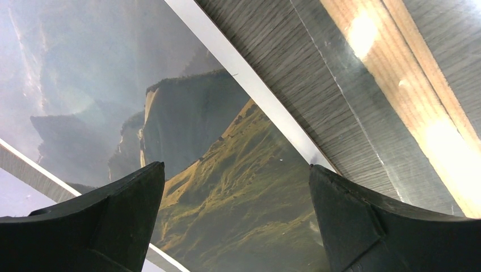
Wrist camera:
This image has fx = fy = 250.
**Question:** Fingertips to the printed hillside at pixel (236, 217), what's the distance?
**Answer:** 9.9 cm

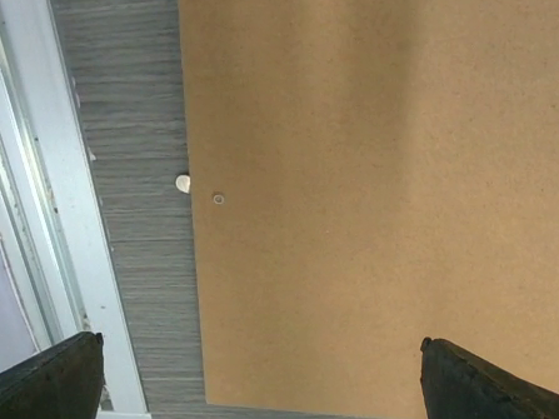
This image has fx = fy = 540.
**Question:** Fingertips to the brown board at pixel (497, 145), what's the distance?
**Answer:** 12.6 cm

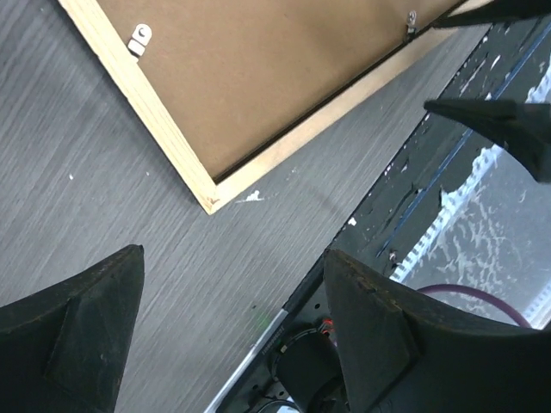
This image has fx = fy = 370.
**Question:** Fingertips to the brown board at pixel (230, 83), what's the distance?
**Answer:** 12.6 cm

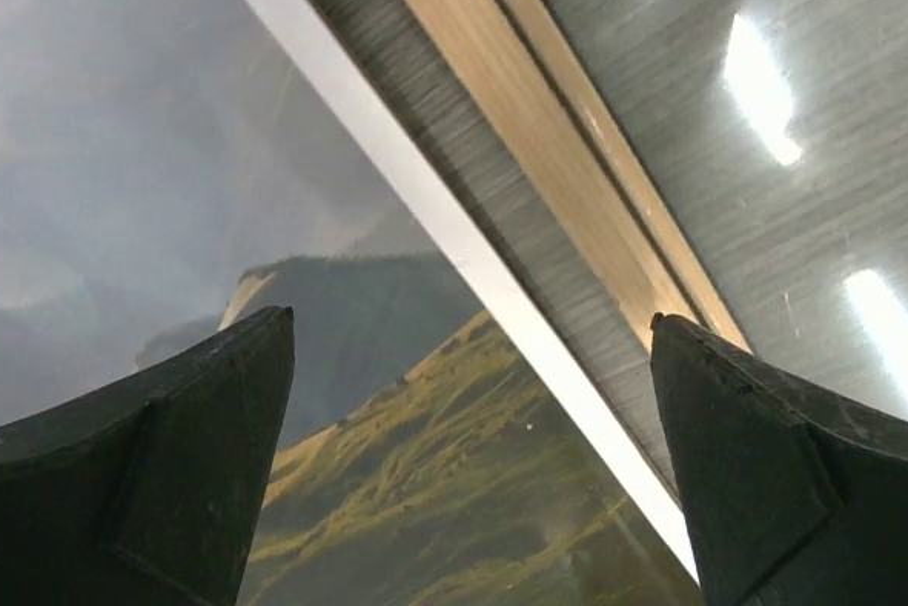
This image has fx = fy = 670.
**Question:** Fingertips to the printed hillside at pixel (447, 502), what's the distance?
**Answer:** 11.7 cm

